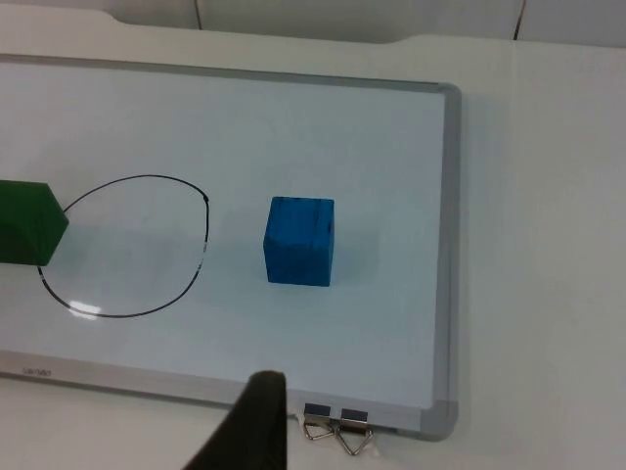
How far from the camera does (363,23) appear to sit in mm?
721

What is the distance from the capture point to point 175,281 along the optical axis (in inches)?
18.65

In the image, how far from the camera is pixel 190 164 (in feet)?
1.85

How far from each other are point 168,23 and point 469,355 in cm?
58.4

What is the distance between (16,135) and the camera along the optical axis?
1.971ft

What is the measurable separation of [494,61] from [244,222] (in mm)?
357

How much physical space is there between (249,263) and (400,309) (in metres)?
0.13

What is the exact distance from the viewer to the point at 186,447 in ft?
1.29

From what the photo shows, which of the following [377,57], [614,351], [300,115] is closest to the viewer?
[614,351]

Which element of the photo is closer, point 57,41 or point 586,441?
point 586,441

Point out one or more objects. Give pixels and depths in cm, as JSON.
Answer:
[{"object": "blue cube", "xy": [298, 240], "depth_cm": 43.0}, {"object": "metal binder clip", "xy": [318, 413], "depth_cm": 39.4}]

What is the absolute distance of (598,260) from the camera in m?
0.48

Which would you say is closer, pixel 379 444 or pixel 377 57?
pixel 379 444

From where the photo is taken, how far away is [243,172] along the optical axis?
0.56m

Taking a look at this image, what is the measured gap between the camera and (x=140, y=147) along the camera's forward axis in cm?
58.3

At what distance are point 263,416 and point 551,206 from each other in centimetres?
48.3

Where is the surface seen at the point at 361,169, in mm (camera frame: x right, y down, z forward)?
(46, -76, 553)

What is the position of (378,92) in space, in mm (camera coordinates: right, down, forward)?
(70, -168, 631)
